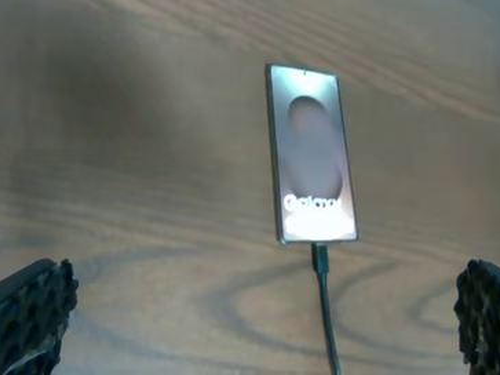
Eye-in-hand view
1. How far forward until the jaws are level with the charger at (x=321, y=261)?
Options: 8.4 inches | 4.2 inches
8.4 inches
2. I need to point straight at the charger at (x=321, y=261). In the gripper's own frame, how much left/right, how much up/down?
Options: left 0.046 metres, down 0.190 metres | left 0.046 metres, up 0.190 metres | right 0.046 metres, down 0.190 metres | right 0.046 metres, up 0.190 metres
right 0.046 metres, down 0.190 metres
